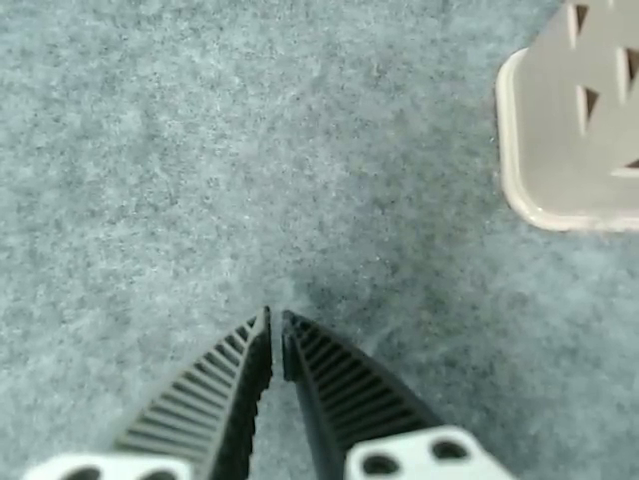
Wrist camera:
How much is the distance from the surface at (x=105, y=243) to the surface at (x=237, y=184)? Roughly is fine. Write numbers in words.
Forty-five millimetres
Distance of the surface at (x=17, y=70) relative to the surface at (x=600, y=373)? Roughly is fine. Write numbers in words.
Two hundred fourteen millimetres
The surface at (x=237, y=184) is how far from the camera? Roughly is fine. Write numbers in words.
One hundred forty-eight millimetres
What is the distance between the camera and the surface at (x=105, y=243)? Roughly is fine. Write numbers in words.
One hundred forty-four millimetres
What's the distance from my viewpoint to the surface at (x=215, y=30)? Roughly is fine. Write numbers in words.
One hundred fifty-four millimetres
